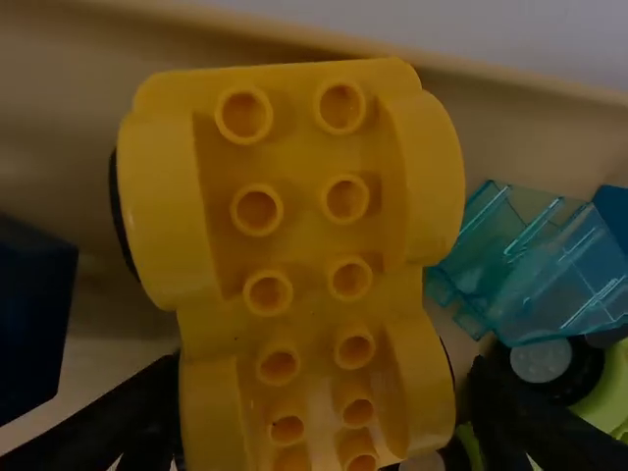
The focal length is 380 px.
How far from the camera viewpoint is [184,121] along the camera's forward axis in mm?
58

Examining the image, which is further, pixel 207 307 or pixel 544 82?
pixel 544 82

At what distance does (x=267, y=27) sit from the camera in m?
0.081

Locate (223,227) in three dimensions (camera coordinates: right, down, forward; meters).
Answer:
(-0.017, -0.002, 0.066)

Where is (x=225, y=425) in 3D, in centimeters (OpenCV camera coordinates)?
(-1.7, 3.2, 6.6)

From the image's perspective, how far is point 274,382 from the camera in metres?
0.073

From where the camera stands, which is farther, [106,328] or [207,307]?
[106,328]

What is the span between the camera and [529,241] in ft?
0.284

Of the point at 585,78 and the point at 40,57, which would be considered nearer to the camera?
the point at 40,57

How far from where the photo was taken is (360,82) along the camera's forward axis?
0.222 ft

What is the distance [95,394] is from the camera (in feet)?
0.313

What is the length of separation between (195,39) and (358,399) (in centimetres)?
8.3

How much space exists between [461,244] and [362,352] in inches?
1.56

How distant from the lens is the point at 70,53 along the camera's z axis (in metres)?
0.075

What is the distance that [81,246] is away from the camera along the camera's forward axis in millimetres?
85

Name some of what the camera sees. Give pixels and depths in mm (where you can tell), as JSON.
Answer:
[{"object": "clear teal windscreen block", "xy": [545, 261]}, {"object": "black wheel", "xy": [543, 361], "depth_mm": 100}]
